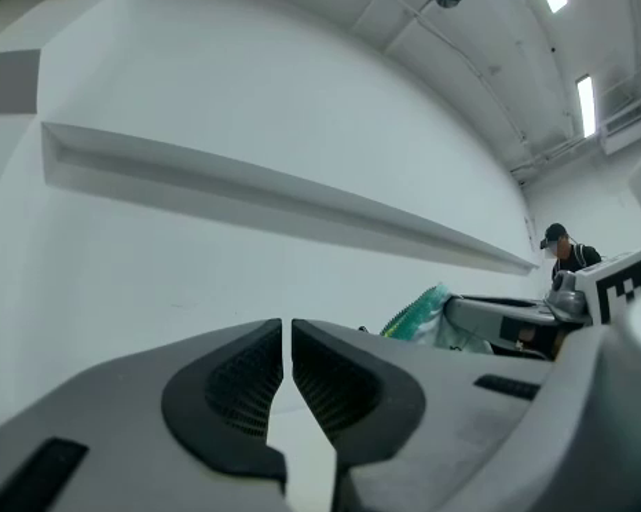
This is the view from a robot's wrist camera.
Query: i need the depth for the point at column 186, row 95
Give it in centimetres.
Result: 46.0
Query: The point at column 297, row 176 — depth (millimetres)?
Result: 628
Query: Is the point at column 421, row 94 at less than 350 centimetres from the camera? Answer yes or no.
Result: Yes
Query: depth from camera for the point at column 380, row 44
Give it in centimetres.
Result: 124.8
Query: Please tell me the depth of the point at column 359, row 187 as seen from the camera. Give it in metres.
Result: 0.759
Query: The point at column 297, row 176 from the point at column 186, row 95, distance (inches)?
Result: 18.6
